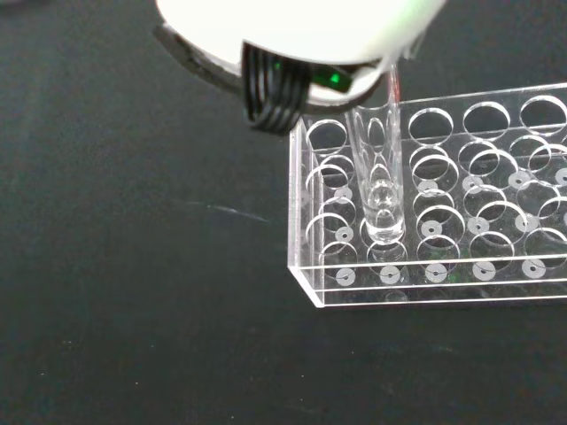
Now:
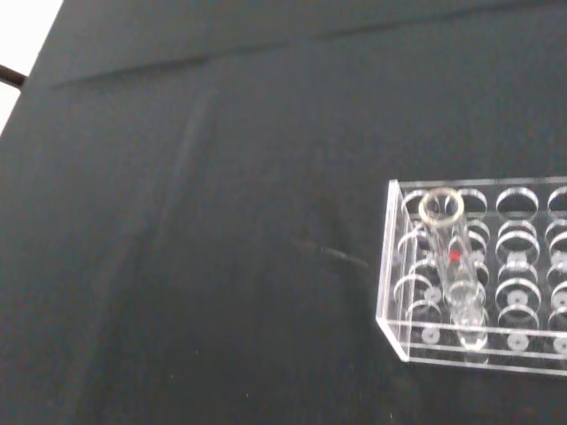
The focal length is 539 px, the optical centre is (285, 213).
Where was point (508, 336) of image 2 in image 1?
[427, 267]
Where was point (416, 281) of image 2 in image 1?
[327, 219]
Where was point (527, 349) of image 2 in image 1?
[446, 279]
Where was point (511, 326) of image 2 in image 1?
[430, 257]
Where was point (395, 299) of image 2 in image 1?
[307, 243]
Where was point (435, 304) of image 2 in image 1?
[349, 243]
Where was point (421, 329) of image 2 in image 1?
[335, 272]
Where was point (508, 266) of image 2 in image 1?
[423, 194]
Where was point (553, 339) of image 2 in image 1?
[472, 265]
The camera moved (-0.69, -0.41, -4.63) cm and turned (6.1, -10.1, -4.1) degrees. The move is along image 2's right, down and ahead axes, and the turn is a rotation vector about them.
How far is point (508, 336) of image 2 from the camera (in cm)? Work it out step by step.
Same point in image 1: (427, 267)
Lens distortion: small
With the camera's turn undone = (427, 267) rotated by (-6.1, 10.1, 4.1) degrees = (532, 346)
Disparity in x = 532 − 508 = 24 px
Pixels from centre = 532 − 285 = 247 px
Depth = (focal length × move right − pixels from centre × move ahead) / disparity = (539 × (-0.69) − 247 × (-4.63)) / 24 = (-371.91 − (-1143.61)) / 24 = 771.7 / 24 = 32.2 cm
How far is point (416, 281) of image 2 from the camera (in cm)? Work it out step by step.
Same point in image 1: (327, 219)
Lens distortion: small
With the camera's turn undone = (327, 219) rotated by (-6.1, 10.1, 4.1) degrees = (423, 284)
Disparity in x = 423 − 416 = 7 px, too small to triangulate
Depth by eye ≈ 34.2 cm
